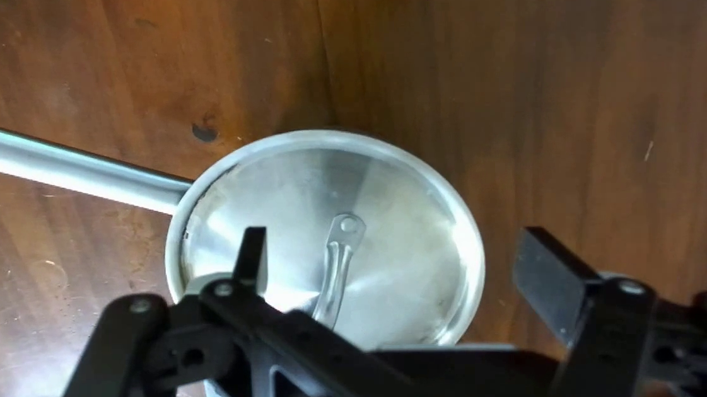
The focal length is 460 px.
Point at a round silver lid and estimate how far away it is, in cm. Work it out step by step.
Position in the image: (361, 212)
Edges: (187, 194), (483, 274)
Size in the image = √((483 - 187)² + (274 - 194)²) = 307 px
Physical size ≈ 18.1 cm
Distance = focal length · physical size / size in the image = 460 · 18.1 / 307 = 27.1 cm
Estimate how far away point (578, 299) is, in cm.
12.5
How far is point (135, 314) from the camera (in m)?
0.102
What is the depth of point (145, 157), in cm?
35.4
